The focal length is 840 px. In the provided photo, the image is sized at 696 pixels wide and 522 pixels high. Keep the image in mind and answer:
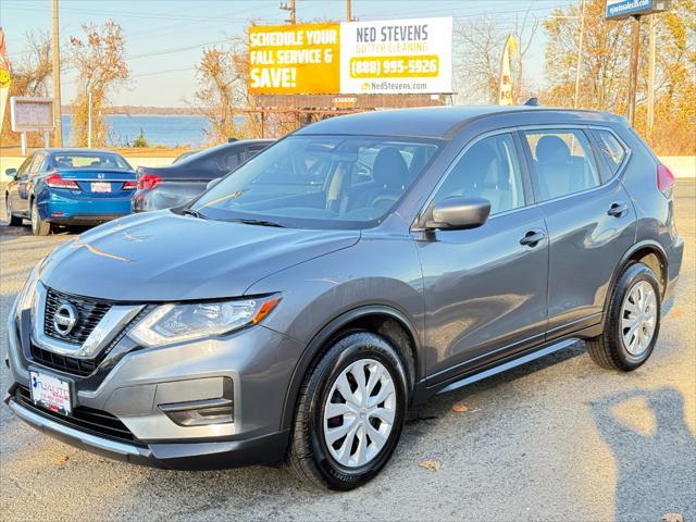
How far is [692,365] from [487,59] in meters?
52.4

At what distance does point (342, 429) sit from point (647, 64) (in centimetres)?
5175

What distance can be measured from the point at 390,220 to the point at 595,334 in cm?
212

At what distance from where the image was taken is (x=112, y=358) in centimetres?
352

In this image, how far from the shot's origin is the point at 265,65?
140 ft

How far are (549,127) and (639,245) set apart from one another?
3.57 feet

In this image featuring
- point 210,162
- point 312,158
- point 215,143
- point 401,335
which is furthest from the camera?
point 215,143

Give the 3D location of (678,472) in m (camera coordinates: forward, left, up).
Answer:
(4.24, -1.66, -1.06)

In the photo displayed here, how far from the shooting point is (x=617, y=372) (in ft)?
19.6

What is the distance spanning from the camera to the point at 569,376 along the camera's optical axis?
589 centimetres

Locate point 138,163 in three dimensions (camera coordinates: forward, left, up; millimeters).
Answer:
(34719, 8623, 4009)

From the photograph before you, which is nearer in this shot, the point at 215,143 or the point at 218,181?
the point at 218,181

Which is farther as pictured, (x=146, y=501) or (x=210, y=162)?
(x=210, y=162)

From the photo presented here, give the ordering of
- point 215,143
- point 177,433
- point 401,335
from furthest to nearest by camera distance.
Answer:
point 215,143 > point 401,335 > point 177,433

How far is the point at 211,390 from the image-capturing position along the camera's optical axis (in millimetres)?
3502

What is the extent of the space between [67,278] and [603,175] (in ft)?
11.8

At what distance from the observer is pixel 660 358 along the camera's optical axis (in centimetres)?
636

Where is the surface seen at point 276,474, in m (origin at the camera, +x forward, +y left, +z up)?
(4.18, 0.35, -1.06)

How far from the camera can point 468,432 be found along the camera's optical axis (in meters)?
4.77

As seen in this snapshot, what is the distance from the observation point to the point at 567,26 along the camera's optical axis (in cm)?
5469

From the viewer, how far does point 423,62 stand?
126ft

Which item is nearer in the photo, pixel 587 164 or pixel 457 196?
pixel 457 196

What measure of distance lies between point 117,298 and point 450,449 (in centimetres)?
199
